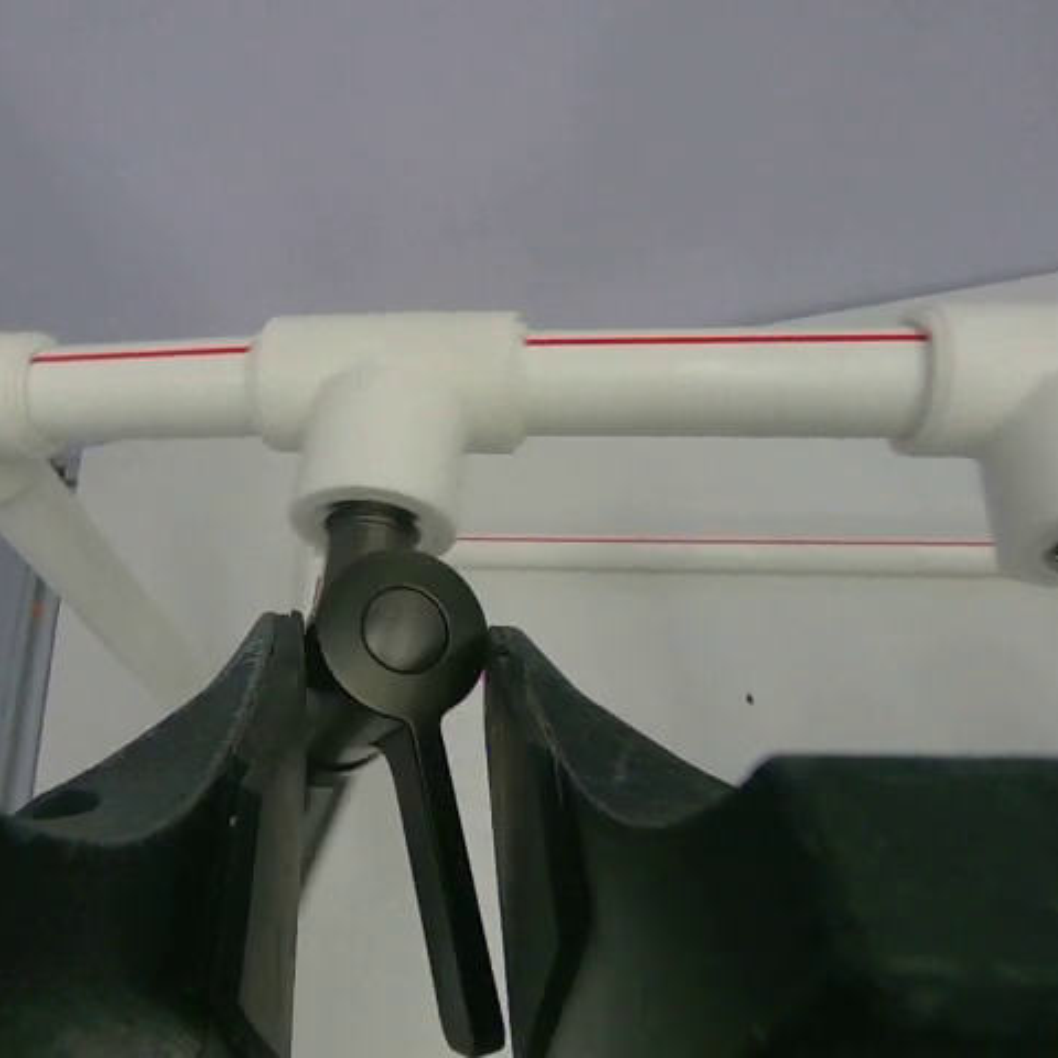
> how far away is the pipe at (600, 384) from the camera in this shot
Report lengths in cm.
18.6 cm
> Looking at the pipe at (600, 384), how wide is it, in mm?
22 mm
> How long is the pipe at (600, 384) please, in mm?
82 mm
